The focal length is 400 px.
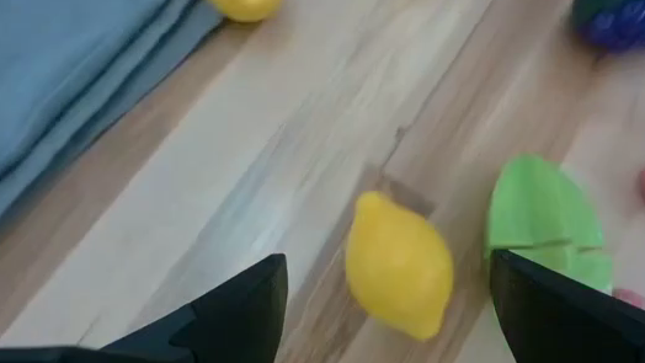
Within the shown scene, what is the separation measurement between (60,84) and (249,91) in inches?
3.52

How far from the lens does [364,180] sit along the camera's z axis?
0.199 m

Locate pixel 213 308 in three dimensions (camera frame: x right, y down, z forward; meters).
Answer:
(-0.020, 0.023, 0.073)

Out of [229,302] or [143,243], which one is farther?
[143,243]

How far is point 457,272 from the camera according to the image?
0.608 ft

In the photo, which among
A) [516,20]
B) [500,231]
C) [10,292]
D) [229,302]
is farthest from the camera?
[516,20]

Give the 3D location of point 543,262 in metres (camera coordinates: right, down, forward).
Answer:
(0.087, 0.032, 0.149)

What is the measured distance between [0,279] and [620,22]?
32.2cm

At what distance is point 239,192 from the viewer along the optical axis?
19.9cm

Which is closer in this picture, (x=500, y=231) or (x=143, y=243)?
(x=500, y=231)

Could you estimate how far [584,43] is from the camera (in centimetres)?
21.8

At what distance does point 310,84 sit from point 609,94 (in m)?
0.163

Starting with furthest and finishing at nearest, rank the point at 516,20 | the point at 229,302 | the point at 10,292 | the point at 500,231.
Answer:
the point at 516,20
the point at 10,292
the point at 500,231
the point at 229,302

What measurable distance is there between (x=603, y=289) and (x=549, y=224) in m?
0.033

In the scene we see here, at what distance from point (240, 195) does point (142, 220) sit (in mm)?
48

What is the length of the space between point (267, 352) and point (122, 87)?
0.176 m

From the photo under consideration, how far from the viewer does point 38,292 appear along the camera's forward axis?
0.617 feet

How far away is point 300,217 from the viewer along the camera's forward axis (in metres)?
0.195

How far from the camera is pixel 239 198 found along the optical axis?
19.8 centimetres

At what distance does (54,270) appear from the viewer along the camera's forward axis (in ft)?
0.626

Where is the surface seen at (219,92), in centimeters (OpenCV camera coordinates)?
(-5.3, -4.6, 21.4)

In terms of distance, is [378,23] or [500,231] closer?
[500,231]

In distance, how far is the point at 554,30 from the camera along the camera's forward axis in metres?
0.220
